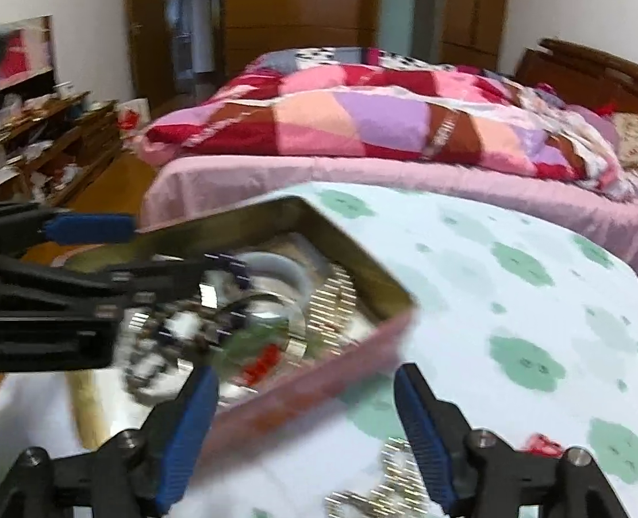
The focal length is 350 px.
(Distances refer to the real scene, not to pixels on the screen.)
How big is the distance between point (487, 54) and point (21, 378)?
383.4 centimetres

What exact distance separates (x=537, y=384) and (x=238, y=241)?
0.260m

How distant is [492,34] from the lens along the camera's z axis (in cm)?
262.9

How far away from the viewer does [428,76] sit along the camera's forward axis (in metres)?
1.101

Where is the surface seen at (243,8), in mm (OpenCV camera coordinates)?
(-637, -2258, 2522)

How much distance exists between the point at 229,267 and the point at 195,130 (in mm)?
732

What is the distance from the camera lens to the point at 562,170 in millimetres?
925

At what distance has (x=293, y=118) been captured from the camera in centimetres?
84.7

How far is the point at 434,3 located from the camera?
259.2 centimetres

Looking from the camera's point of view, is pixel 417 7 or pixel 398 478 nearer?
pixel 398 478

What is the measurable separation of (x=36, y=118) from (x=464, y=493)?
6.103ft

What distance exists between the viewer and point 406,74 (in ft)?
3.564

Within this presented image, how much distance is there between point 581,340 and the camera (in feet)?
0.757

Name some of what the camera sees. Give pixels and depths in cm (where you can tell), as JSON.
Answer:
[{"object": "pearl string", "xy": [381, 514]}, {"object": "table", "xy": [571, 324], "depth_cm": 24.5}, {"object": "tin", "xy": [312, 393], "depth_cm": 17.7}, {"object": "cluttered shelf", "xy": [31, 146], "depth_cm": 123.4}]

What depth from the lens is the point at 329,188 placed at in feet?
1.294

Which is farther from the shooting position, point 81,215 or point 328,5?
point 328,5

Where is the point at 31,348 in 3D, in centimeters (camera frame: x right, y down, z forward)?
(-8.6, 2.5, 7.7)

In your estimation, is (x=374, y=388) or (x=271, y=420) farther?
(x=374, y=388)
